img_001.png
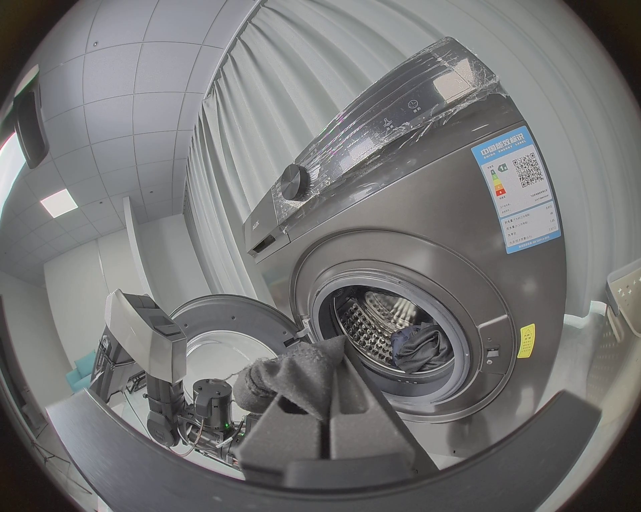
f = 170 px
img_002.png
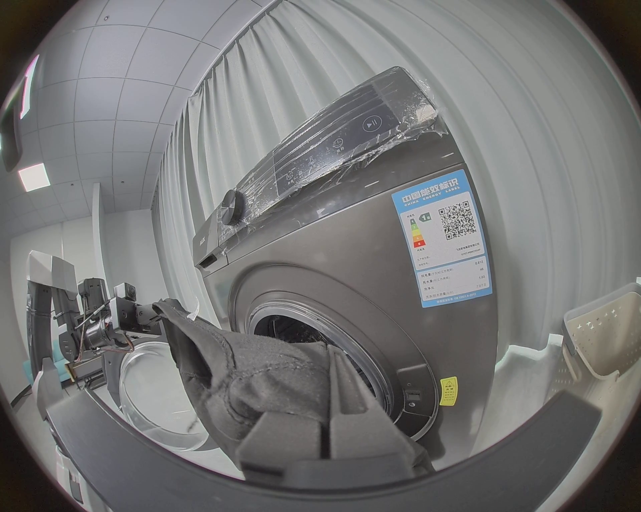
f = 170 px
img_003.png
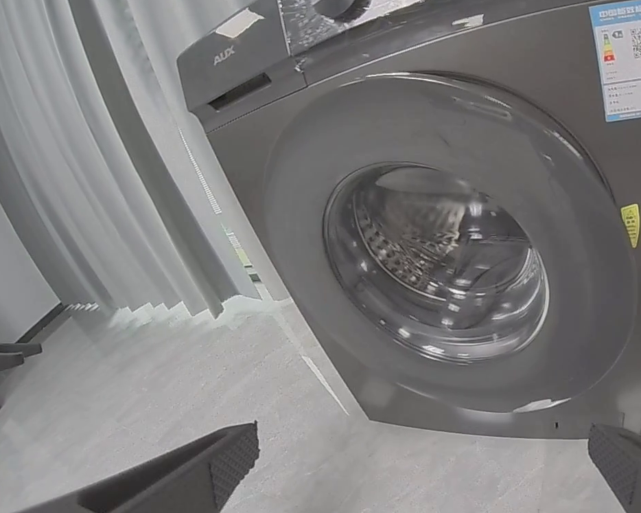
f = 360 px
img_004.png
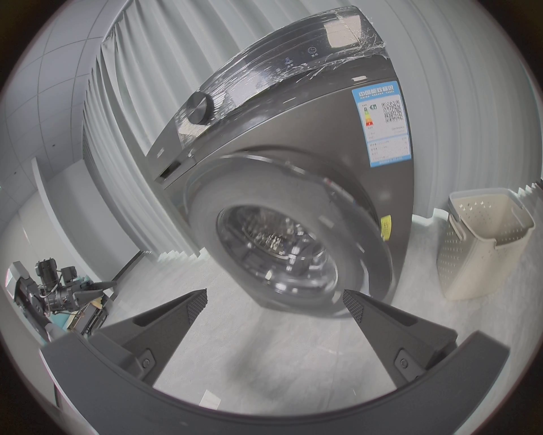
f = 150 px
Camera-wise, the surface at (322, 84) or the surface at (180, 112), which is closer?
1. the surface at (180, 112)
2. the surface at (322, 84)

2. the surface at (322, 84)

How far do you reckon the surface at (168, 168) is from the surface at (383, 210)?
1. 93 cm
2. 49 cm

2. 49 cm

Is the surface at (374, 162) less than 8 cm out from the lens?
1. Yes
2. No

2. No

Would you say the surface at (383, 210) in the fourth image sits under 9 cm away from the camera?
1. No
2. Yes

1. No

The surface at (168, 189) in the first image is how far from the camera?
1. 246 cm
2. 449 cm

1. 246 cm

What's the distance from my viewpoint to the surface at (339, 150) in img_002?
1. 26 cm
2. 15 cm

2. 15 cm

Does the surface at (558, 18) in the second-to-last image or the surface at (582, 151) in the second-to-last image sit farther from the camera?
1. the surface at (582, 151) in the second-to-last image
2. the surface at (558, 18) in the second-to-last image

1. the surface at (582, 151) in the second-to-last image

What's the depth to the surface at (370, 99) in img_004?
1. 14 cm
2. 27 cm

1. 14 cm

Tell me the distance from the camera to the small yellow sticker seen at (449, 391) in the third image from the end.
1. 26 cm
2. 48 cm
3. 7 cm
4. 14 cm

4. 14 cm

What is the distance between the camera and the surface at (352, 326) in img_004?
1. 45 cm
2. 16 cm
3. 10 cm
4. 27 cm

1. 45 cm

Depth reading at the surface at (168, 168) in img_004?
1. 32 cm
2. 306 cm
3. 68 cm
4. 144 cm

1. 32 cm

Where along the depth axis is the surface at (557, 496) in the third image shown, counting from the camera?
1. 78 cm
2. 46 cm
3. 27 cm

2. 46 cm

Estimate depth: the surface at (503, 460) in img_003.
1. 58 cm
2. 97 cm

1. 58 cm

